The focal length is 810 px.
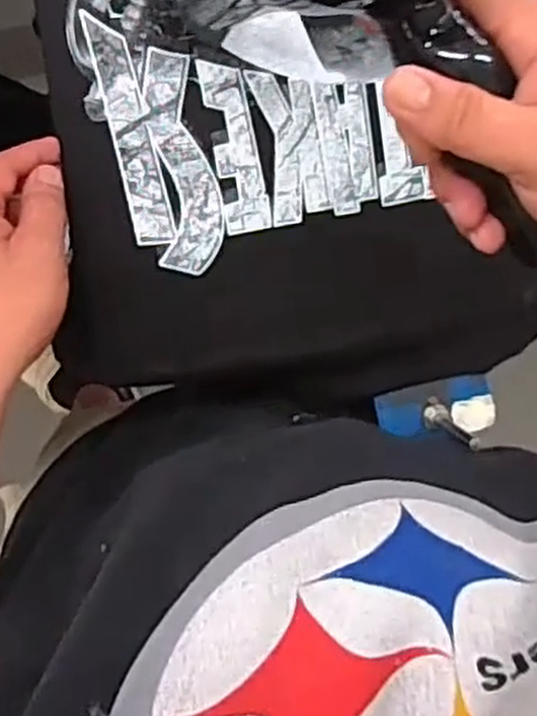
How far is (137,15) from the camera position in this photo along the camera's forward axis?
46.9cm

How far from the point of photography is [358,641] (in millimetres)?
288

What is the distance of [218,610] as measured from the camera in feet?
1.011

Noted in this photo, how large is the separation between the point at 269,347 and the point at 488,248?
0.798ft

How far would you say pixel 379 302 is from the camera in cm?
52.7

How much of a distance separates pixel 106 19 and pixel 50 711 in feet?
1.192

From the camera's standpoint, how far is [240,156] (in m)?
0.491

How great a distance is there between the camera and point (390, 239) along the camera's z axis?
20.33 inches

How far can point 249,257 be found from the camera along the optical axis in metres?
0.514

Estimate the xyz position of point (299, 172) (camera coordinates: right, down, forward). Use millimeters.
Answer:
(20, -118, 496)

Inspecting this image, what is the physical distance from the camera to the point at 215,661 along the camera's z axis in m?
0.286

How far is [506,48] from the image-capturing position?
276 mm

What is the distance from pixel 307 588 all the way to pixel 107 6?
350 mm

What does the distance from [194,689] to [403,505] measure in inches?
4.73

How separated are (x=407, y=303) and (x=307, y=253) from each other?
0.247 feet

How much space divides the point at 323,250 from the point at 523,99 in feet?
0.814

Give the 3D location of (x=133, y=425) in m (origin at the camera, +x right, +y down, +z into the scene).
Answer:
(-0.094, 0.040, 0.601)

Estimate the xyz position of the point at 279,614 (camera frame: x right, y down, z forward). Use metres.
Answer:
(0.005, 0.082, 0.304)
